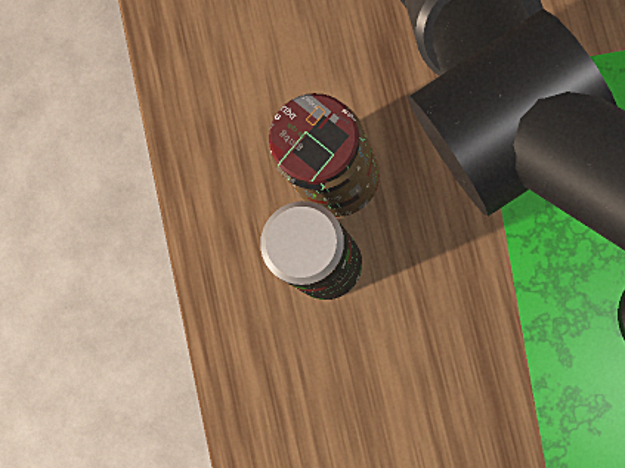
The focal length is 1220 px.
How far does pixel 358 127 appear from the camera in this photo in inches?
30.50

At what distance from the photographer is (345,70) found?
913mm

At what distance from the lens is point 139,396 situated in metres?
1.724

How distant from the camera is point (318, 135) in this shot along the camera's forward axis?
0.760 m

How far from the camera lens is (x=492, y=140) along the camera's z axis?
0.442 meters

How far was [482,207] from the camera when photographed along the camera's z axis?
46.6cm

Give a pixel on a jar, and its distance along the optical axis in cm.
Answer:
(324,154), 75.7 cm

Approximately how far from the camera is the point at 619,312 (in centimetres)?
84.7

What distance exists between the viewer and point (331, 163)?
756 millimetres

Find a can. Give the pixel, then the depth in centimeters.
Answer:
[311, 250], 76.3 centimeters
